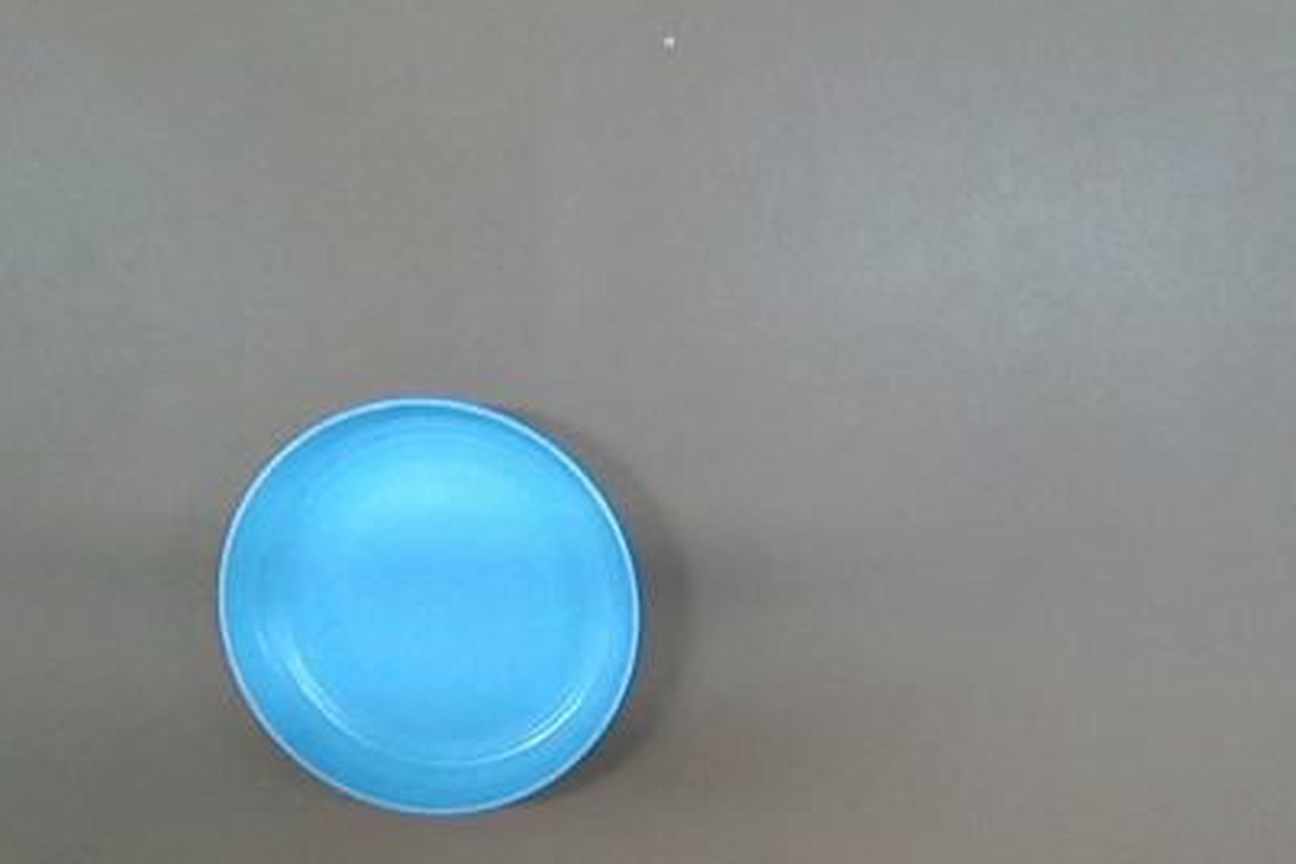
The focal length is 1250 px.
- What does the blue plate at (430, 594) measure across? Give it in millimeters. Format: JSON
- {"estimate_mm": 195}
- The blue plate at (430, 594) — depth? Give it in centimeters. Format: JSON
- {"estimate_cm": 59.7}
